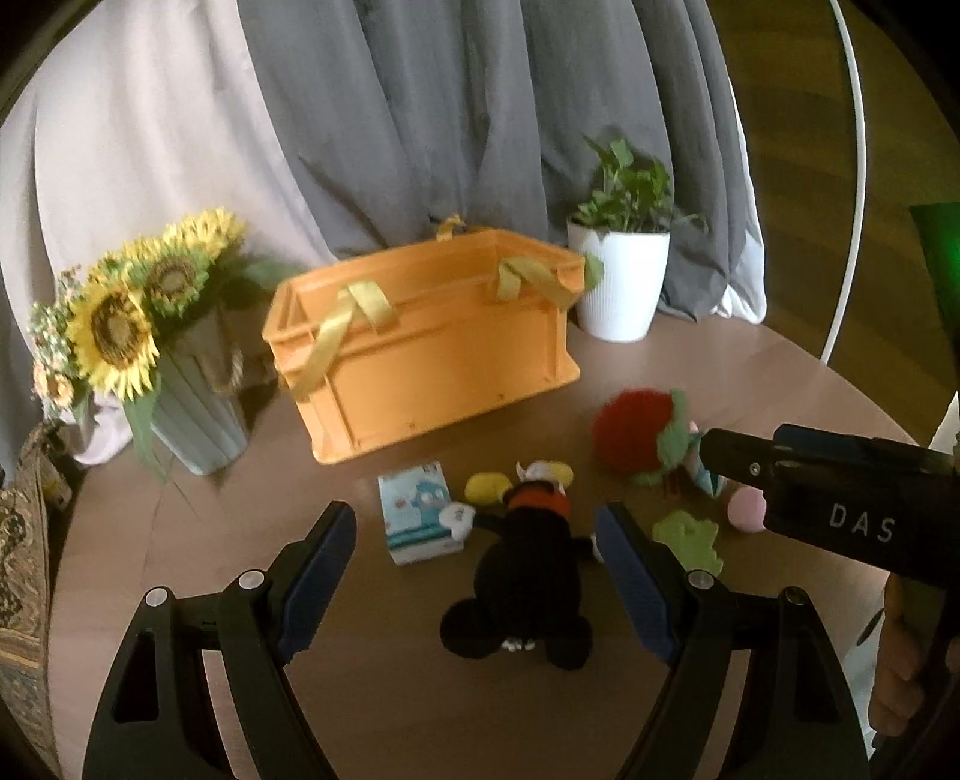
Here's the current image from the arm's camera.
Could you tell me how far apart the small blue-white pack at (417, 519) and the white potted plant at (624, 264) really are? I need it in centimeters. 36.0 centimeters
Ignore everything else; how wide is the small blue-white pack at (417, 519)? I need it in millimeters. 47 millimeters
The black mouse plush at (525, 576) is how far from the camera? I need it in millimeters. 186 millimeters
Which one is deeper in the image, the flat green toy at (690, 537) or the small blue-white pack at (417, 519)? the small blue-white pack
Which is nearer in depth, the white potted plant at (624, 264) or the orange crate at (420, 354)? the orange crate
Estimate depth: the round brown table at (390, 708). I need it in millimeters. 161 millimeters
